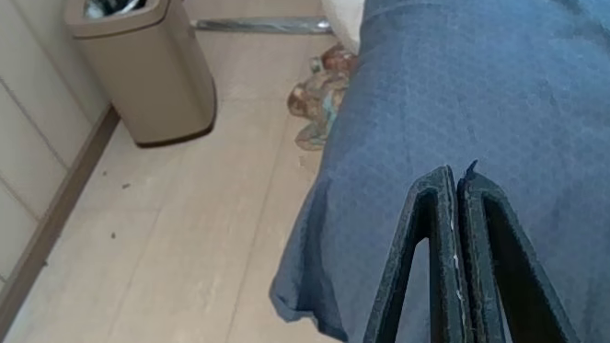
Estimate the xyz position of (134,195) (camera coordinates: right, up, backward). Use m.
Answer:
(-0.336, -0.051, -1.273)

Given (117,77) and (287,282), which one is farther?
(117,77)

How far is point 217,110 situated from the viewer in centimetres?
138.4

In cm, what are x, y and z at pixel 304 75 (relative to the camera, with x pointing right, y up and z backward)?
(0.5, 21.7, -139.4)

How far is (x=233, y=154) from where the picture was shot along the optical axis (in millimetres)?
1289

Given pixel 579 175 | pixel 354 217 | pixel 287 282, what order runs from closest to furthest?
pixel 579 175 < pixel 354 217 < pixel 287 282

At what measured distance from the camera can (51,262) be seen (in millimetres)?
1215

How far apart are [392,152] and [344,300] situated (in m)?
0.116

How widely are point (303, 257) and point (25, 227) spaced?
0.931 meters

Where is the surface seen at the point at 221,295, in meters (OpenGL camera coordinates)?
(-0.144, -0.222, -1.083)

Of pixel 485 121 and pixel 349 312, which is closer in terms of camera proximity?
pixel 485 121

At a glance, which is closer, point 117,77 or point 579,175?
point 579,175

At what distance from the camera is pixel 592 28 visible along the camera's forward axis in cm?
38.5

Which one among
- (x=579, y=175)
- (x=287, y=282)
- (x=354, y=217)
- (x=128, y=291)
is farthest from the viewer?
(x=128, y=291)

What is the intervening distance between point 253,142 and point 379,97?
0.904 meters

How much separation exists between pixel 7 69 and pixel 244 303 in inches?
23.66

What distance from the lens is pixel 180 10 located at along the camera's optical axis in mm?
1273

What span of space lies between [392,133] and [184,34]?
3.195ft

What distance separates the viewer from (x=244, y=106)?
1373mm

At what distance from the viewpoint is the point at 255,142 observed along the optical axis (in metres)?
1.298

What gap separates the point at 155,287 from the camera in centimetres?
112.6

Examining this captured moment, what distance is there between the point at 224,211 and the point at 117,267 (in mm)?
220

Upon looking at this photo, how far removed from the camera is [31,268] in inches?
47.78
